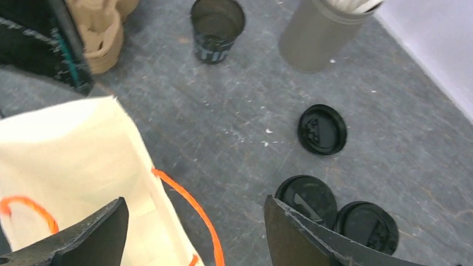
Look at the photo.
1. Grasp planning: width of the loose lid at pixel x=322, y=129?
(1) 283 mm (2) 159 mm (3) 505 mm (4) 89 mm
4
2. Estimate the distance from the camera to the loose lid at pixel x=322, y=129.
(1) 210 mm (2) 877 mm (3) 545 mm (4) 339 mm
3
